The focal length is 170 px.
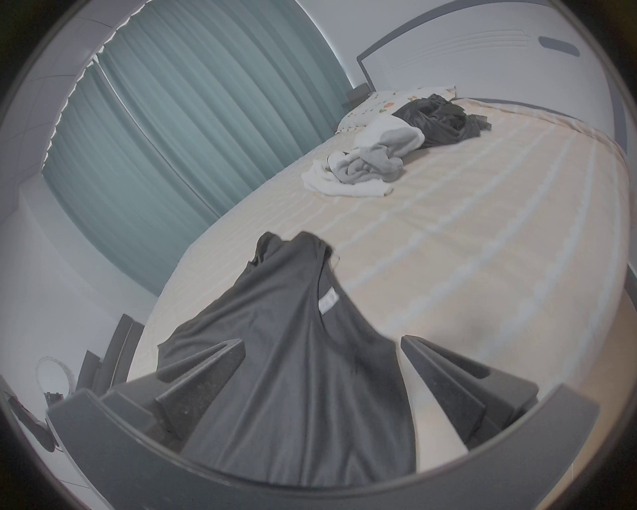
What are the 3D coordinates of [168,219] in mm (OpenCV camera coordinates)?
(-1537, -353, 1398)

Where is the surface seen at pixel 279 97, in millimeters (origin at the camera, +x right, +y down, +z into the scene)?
(-325, -1290, 1096)

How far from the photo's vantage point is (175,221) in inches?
56.33

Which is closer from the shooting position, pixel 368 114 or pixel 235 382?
pixel 235 382

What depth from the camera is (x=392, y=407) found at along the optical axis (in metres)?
0.110

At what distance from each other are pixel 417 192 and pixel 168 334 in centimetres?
80.9

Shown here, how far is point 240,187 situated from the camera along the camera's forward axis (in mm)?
1441

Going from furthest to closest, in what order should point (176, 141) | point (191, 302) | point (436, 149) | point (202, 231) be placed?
point (202, 231)
point (176, 141)
point (191, 302)
point (436, 149)

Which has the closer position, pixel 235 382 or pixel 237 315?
pixel 235 382

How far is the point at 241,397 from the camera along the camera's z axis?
0.588 ft

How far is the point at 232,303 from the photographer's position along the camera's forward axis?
1.075 ft

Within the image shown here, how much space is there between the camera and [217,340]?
276mm

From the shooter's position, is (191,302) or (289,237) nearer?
(289,237)

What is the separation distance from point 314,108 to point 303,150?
39.8 centimetres

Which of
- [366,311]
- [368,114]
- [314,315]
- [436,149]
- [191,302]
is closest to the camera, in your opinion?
[366,311]

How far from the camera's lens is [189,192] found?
1.326 m

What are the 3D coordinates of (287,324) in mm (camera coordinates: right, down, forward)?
(-43, 97, 225)

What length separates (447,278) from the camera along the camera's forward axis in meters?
0.162

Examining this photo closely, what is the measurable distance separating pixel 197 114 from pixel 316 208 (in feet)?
4.988

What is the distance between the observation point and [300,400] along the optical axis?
5.89 inches

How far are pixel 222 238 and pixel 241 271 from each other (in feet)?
1.471

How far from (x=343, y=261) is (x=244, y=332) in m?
0.203

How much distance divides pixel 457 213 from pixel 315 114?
5.266 feet
